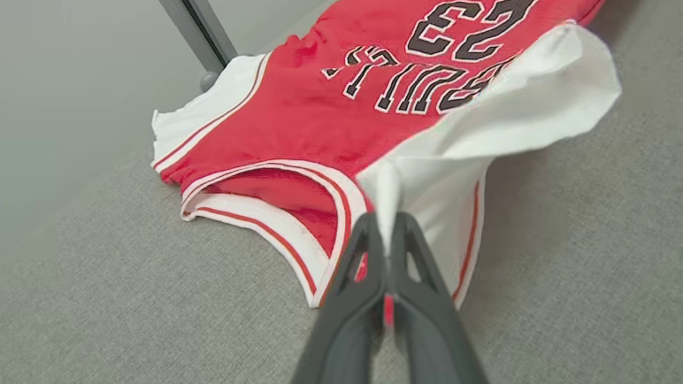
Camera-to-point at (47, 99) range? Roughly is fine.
~641 mm
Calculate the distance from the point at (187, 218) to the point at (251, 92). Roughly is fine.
~138 mm
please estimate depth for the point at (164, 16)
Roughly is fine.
~695 mm
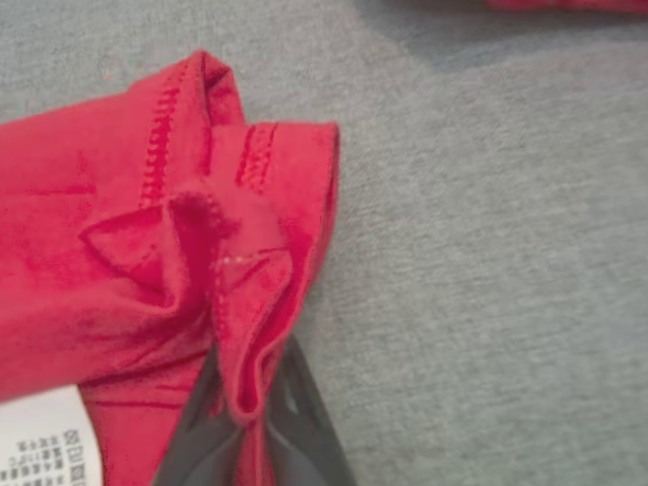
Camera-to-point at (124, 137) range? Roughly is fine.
~107 mm
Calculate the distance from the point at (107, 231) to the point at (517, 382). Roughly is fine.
~82 mm
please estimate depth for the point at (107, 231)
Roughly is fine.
~99 mm
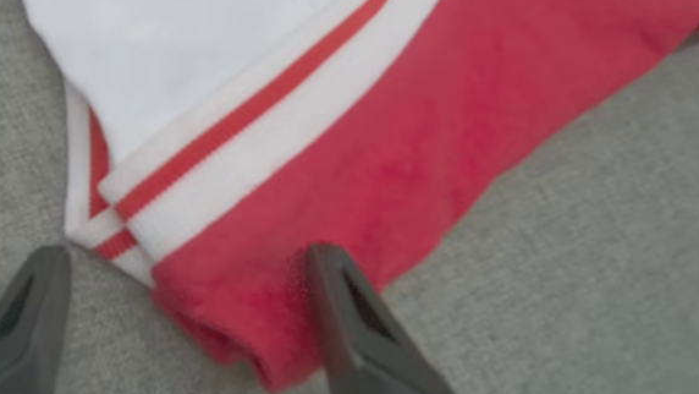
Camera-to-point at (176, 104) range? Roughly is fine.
~113 mm
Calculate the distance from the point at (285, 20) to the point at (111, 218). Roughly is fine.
~59 mm
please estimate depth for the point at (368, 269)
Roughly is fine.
~122 mm
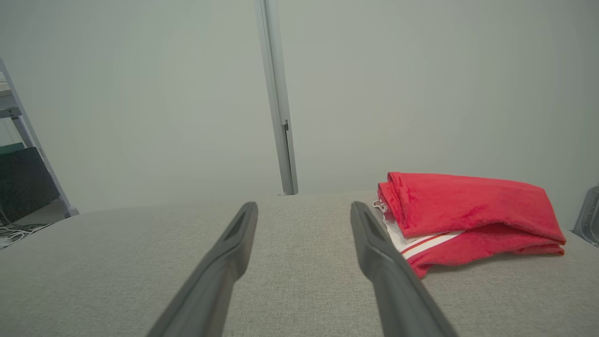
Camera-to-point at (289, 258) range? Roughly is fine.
~305 mm
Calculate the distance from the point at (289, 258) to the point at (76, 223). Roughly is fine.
~536 mm
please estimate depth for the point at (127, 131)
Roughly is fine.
~828 mm
